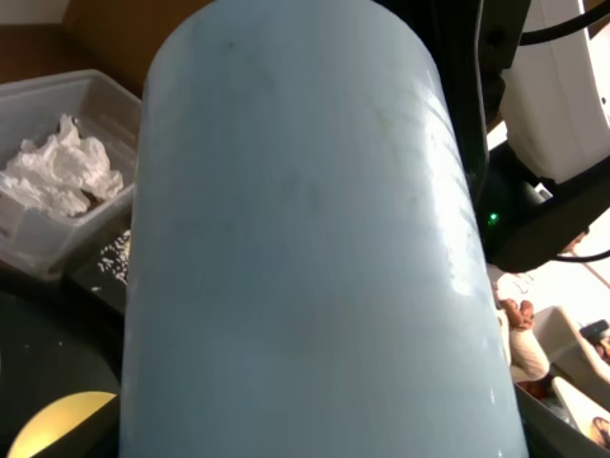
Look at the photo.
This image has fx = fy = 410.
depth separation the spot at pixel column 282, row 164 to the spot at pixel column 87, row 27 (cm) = 83.0
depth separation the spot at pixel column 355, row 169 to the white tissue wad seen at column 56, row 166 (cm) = 48.3
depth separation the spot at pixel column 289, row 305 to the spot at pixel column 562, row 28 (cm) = 16.1
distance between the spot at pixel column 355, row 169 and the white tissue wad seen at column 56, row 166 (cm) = 59.4
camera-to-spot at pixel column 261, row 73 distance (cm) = 8.1
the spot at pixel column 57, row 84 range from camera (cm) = 59.0
